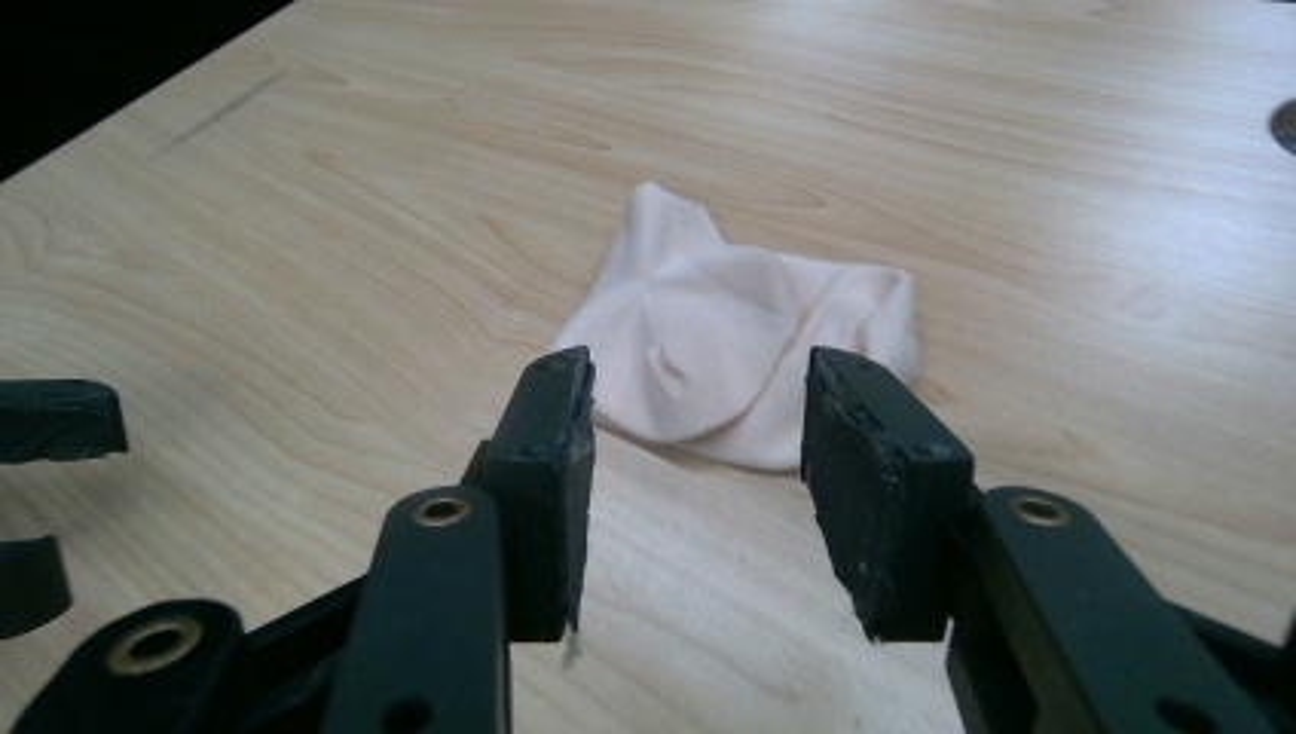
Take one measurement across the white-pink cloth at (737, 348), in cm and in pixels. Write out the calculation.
Real size ≈ 6.7 cm
Endpoints: (701, 453), (771, 251)
Size in the image = √((771 - 701)² + (453 - 251)²) = 214 px
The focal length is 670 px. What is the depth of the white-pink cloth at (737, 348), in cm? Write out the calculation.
Distance from the camera = focal length · real size / size in the image = 670 · 6.7 / 214 = 21.0 cm
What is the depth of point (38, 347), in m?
0.269
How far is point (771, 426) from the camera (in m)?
0.184
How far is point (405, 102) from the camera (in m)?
0.336
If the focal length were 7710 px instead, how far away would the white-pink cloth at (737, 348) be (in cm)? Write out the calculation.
Distance from the camera = focal length · real size / size in the image = 7710 · 6.7 / 214 = 241.4 cm
